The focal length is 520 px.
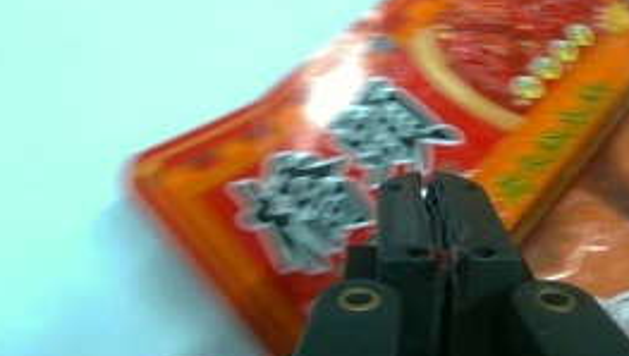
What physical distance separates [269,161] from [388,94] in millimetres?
44

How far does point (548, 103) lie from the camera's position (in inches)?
6.06

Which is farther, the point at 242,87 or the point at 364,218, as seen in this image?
the point at 242,87

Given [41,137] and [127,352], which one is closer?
[127,352]

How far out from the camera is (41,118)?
0.174m

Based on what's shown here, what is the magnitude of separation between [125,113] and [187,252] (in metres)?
0.060

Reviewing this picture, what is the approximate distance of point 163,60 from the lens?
186 mm

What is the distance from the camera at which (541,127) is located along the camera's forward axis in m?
0.150

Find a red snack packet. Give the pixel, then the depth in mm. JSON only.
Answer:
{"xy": [446, 82], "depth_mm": 163}

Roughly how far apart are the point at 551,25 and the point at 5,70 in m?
0.180

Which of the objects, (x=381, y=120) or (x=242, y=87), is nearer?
(x=381, y=120)

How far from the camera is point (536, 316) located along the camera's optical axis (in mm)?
64

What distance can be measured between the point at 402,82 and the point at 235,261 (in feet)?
0.250

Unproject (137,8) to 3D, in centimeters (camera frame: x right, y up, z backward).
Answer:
(-6.3, 6.1, -19.8)

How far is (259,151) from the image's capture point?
0.493ft

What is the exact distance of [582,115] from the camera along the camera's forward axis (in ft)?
0.489

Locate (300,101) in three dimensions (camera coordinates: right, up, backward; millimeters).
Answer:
(-4, 23, -162)

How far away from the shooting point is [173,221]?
0.139 metres
